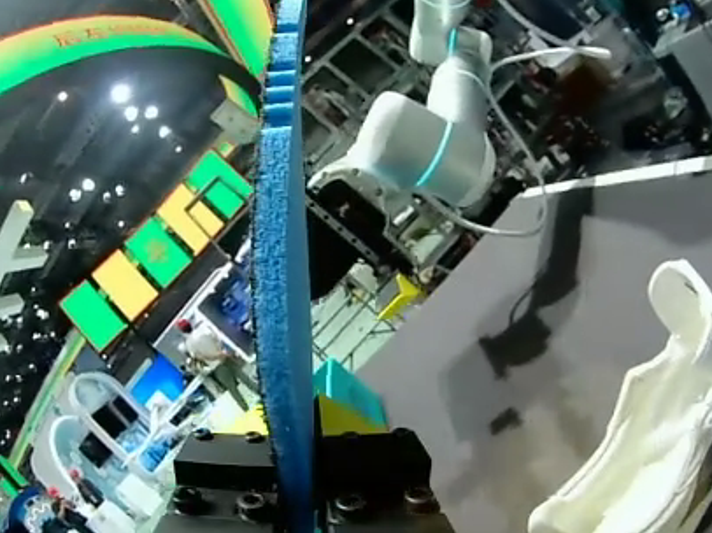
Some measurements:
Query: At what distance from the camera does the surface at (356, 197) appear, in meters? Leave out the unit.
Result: 0.306
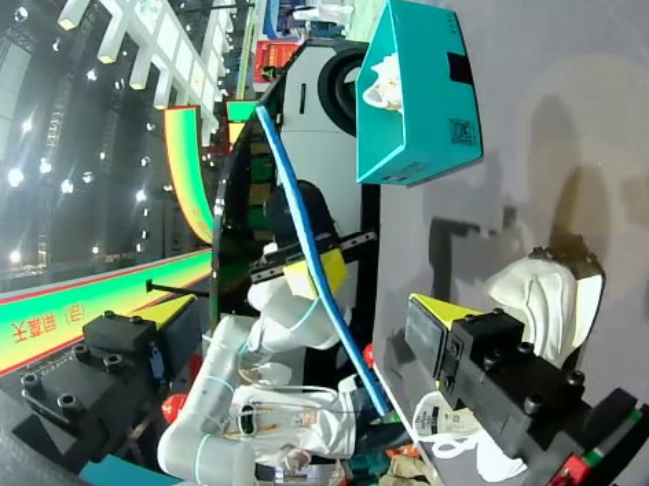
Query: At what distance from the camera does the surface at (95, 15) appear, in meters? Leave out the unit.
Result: 3.158
